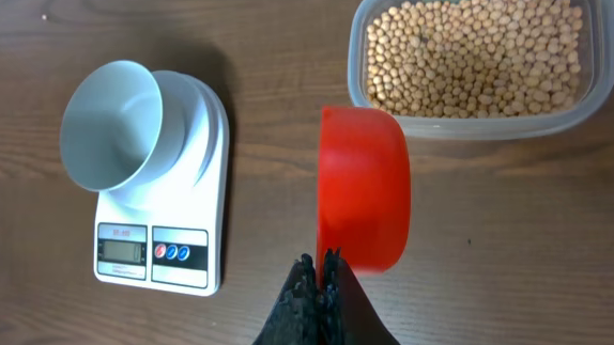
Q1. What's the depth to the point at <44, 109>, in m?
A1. Somewhere near 0.468 m.

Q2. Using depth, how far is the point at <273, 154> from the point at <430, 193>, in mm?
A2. approx 150 mm

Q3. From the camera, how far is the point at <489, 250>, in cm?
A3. I'd estimate 26.6 cm.

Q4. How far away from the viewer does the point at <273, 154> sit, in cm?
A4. 34.0 cm from the camera.

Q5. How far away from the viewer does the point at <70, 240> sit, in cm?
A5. Roughly 41.5 cm.

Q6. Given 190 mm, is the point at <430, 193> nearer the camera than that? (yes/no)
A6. no

